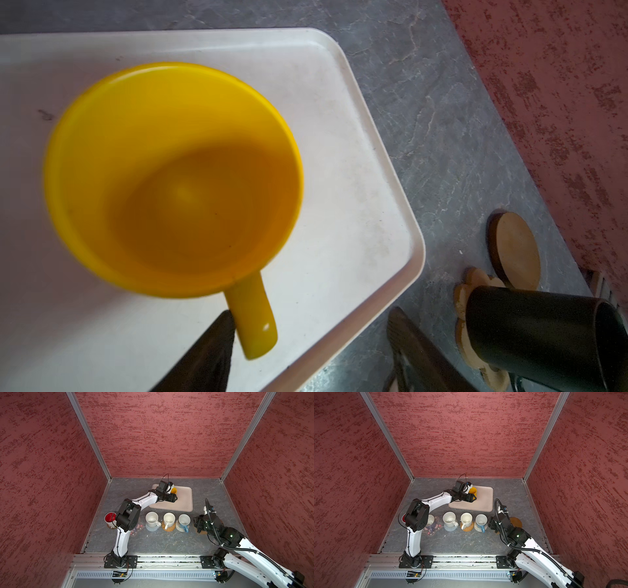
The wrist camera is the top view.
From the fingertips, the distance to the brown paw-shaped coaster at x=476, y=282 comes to 279mm.
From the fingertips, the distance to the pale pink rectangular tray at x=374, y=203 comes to 163mm.
